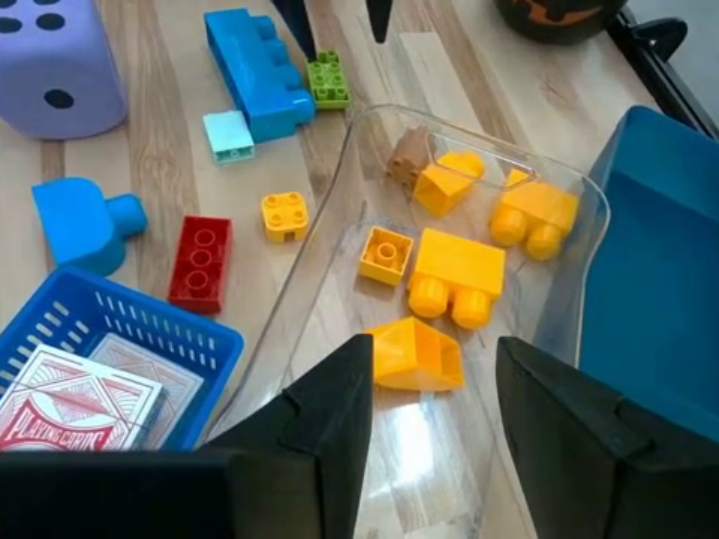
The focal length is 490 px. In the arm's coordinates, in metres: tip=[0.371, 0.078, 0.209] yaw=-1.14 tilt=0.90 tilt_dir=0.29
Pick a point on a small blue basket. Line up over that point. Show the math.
Small blue basket: at (80, 307)
Where the gripper would land: (345, 484)
Gap right in the picture ≈ -0.165 m
Gap up in the picture ≈ 0.087 m
Picture right, in the arm's axes = (cos(yaw), sin(yaw)) = (cos(-1.14), sin(-1.14)) = (0.418, -0.909)
Picture up, in the arm's axes = (-sin(yaw), cos(yaw)) = (0.909, 0.418)
Move = gap right × picture right + gap up × picture up = -0.165 × (0.418, -0.909) + 0.087 × (0.909, 0.418) = (0.010, 0.186) m
Goal = tip + move = (0.371, 0.078) + (0.010, 0.186) = (0.381, 0.264) m
Distance to move = √(0.010² + 0.186²) = 0.186 m
Already lined up (within 0.02 m)? 0.186 ≥ 0.02, so no
